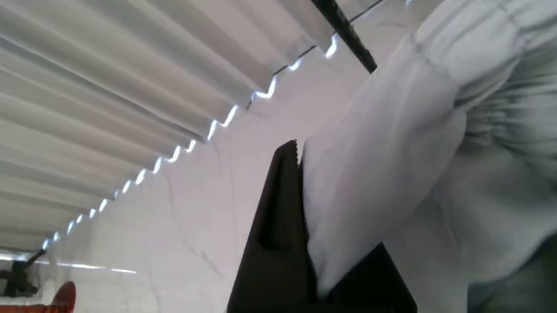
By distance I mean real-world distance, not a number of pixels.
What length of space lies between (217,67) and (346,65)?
2.117 ft

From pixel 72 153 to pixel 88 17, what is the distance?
103.9cm

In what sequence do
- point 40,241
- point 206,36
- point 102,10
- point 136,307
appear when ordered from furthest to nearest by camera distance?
point 40,241 → point 136,307 → point 206,36 → point 102,10

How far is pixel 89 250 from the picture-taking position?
2.386 metres

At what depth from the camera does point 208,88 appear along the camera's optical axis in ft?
5.568

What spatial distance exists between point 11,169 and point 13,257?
4.106 feet

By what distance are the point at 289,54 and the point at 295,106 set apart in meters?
0.302

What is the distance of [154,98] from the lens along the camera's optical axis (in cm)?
167.5

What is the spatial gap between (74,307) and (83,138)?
1319 mm

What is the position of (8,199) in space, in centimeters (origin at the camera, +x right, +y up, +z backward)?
(-196.1, -31.4, -223.9)

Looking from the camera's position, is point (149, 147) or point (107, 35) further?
point (149, 147)

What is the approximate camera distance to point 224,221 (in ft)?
5.307

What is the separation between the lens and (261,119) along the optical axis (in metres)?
1.721

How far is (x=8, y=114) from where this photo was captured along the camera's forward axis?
162.5cm

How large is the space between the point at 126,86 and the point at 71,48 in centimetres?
29.0

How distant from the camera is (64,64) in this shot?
1.397 metres

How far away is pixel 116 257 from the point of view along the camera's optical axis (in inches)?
84.21

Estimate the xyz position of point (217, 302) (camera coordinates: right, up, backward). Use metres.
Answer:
(-0.281, -0.674, -1.435)

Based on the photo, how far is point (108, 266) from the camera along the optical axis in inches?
84.96

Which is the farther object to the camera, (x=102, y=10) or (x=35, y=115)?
(x=35, y=115)

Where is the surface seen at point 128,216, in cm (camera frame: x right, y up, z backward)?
(-106.1, -42.6, -221.6)

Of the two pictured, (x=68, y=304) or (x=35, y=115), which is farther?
(x=68, y=304)

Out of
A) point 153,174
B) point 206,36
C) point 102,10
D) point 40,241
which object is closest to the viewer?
point 102,10
